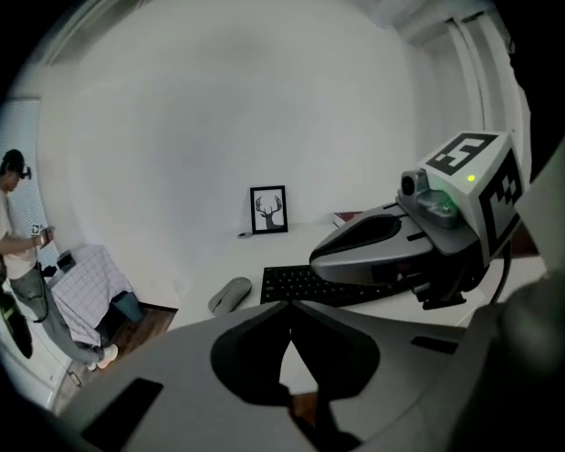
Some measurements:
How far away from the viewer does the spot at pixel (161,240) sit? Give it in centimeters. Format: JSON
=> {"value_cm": 66.7}
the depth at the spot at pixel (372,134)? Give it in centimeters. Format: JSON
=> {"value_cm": 50.6}
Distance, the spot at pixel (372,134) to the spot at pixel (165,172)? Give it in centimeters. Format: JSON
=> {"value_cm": 100.3}
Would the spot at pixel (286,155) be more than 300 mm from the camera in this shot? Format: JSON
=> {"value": true}
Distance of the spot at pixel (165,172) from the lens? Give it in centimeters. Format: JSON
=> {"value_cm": 53.5}
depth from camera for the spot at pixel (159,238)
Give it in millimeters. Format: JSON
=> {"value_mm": 662}
